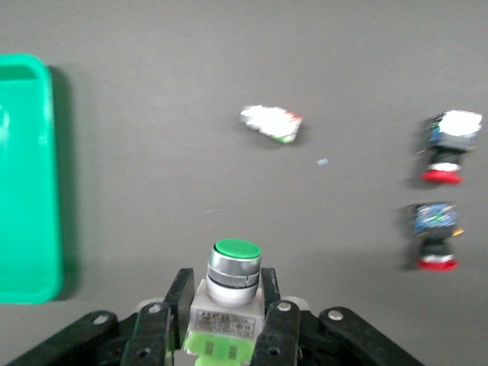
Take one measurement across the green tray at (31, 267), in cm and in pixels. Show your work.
True span ≈ 32.4 cm
Edge pixels: (31, 56), (31, 303)
Span in the image = 303 - 56 = 247 px
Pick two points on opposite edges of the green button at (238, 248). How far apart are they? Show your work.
True span ≈ 2.4 cm
Edge pixels: (216, 248), (260, 248)
Span in the image = 260 - 216 = 44 px
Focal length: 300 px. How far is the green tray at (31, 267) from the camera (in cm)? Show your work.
Depth = focal length × true span / span in the image = 300 × 32.4 / 247 = 39.4 cm
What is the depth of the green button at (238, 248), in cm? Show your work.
Depth = focal length × true span / span in the image = 300 × 2.4 / 44 = 16.4 cm
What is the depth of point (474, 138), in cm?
34.2
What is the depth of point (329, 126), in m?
0.362
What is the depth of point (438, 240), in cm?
33.2
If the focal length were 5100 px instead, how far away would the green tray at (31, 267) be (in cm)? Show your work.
Depth = focal length × true span / span in the image = 5100 × 32.4 / 247 = 669.0 cm
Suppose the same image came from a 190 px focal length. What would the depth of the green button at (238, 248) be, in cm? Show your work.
Depth = focal length × true span / span in the image = 190 × 2.4 / 44 = 10.4 cm
